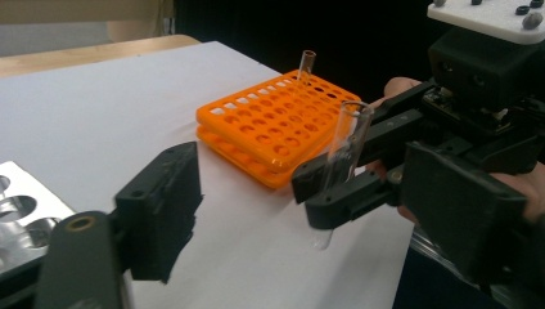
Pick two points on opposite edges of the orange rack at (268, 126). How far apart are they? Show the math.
Real span ≈ 12.8 cm
Opposite edges: (238, 92), (323, 149)
Span in the image = √((323 - 238)² + (149 - 92)²) = 102 px
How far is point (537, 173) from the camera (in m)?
0.15
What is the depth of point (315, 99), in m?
0.39
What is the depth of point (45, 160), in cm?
26.5
